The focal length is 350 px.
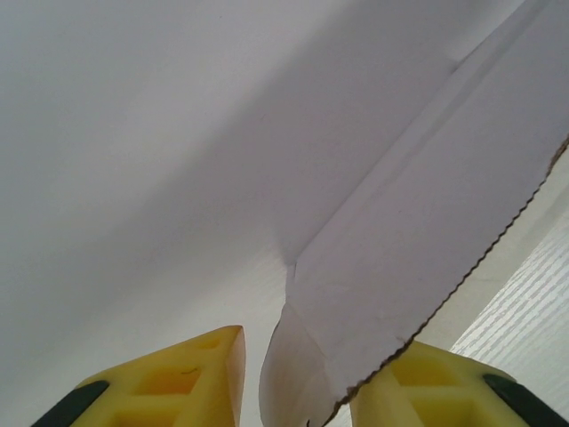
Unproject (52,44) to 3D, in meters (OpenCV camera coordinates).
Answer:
(-0.140, -0.102, 0.210)

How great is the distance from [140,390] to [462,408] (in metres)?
0.058

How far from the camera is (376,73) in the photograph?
200mm

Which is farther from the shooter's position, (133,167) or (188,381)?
(133,167)

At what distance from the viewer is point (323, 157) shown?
0.654ft

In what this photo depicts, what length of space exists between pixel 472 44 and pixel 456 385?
203 millimetres

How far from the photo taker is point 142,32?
208 mm

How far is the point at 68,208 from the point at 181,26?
12.8 centimetres

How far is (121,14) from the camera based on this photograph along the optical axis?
20.9cm

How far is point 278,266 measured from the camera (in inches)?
7.81

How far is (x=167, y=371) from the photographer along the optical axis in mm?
72

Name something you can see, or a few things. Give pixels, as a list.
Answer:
- box (418,222)

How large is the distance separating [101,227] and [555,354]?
0.870 feet

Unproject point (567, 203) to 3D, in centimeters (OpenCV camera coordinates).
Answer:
(15.9, -0.6, 19.2)

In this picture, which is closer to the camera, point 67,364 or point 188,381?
point 188,381

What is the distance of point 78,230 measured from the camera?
0.205 m

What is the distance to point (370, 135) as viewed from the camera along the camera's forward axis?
0.199 m
